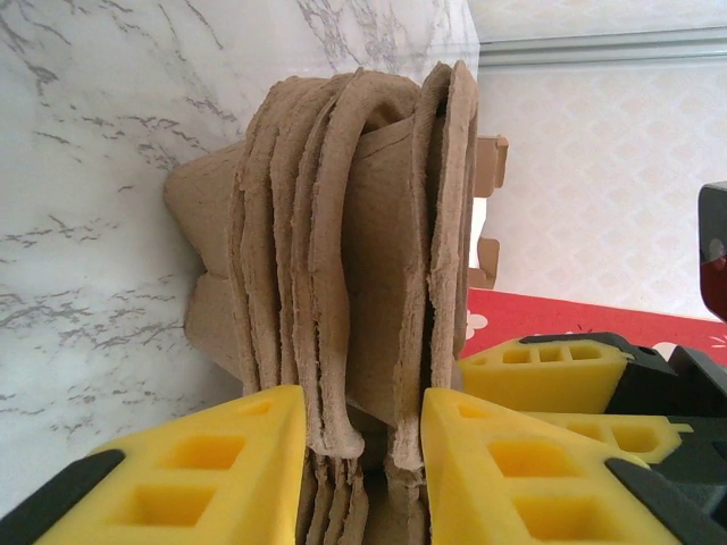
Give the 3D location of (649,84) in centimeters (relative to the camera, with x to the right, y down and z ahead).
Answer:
(42.7, -27.7, 65.4)

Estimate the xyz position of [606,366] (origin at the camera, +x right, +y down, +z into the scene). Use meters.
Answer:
(0.083, 0.033, 0.151)

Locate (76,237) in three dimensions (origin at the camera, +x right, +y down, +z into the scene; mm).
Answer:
(-68, -8, 105)

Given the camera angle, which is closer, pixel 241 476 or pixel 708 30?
pixel 241 476

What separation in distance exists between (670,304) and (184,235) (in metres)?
0.753

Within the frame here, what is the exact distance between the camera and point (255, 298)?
0.339ft

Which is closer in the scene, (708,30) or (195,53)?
(195,53)

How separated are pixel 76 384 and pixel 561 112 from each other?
0.759 m

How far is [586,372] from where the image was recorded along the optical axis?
0.153 metres

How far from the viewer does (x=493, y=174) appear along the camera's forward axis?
1.565ft

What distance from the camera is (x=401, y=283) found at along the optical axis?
9.6 cm

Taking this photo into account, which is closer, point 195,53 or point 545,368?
point 195,53

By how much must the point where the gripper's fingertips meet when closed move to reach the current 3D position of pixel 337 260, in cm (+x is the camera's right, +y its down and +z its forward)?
(-0.6, -3.2, 0.1)

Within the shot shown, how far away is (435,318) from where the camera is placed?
0.307 feet

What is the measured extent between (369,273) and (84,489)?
0.211ft

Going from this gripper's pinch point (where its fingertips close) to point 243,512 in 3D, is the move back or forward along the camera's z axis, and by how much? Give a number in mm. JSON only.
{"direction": "back", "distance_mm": 41}

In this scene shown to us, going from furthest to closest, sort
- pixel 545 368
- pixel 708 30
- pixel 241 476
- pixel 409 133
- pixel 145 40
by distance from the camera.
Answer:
pixel 708 30, pixel 545 368, pixel 145 40, pixel 409 133, pixel 241 476

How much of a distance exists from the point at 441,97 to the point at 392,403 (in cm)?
6.8

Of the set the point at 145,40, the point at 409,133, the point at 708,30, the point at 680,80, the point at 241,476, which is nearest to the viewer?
the point at 241,476

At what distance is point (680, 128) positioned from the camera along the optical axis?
0.646 meters

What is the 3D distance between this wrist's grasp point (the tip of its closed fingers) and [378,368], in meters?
0.012

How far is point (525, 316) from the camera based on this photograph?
12.89 inches

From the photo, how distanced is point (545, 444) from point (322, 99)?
0.082 m

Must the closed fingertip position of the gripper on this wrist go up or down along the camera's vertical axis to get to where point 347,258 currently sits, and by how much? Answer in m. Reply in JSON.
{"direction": "up", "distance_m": 0.033}

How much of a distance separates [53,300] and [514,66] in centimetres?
76.5

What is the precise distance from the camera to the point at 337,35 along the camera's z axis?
22.0 cm

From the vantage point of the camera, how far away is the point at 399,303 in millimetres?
98
